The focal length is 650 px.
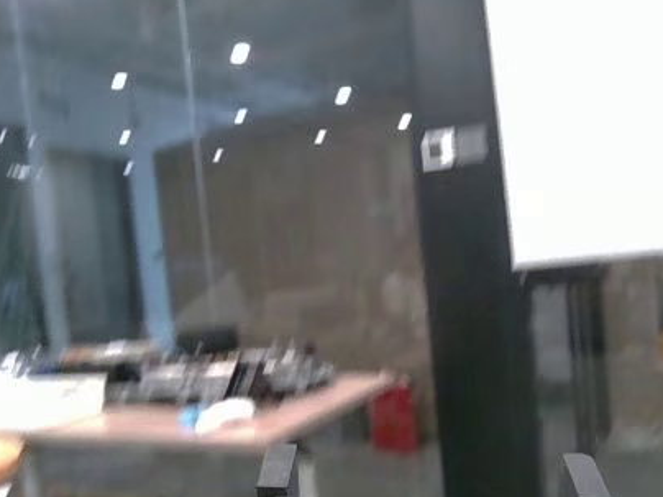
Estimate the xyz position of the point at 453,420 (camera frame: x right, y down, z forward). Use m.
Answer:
(0.353, 0.499, 1.823)

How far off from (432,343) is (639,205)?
26.44 inches

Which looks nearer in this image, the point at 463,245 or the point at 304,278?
the point at 463,245

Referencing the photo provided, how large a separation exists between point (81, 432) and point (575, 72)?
1.502 m

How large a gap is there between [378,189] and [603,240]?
0.824 meters

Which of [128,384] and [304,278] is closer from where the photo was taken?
[128,384]

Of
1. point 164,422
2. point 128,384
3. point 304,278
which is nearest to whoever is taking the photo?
point 164,422

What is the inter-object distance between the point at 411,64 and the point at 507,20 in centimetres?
29.0

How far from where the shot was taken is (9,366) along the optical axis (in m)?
2.055

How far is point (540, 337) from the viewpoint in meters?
1.730

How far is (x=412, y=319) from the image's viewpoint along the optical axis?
2123mm

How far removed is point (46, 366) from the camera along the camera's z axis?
2018 mm

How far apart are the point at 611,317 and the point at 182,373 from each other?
3.744 ft

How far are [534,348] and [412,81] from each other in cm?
82.0

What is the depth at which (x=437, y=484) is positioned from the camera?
1.930 m

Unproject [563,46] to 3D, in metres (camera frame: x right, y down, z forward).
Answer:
(0.593, -0.514, 1.647)

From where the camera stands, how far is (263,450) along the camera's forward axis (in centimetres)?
128.9

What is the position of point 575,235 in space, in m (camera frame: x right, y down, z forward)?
(0.635, -0.034, 1.648)

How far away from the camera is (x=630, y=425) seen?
1629mm

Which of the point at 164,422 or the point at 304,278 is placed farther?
the point at 304,278

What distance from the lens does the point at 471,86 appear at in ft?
5.812

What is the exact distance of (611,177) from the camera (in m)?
1.602

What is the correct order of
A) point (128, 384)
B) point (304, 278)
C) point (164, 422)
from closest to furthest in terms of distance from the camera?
point (164, 422) < point (128, 384) < point (304, 278)
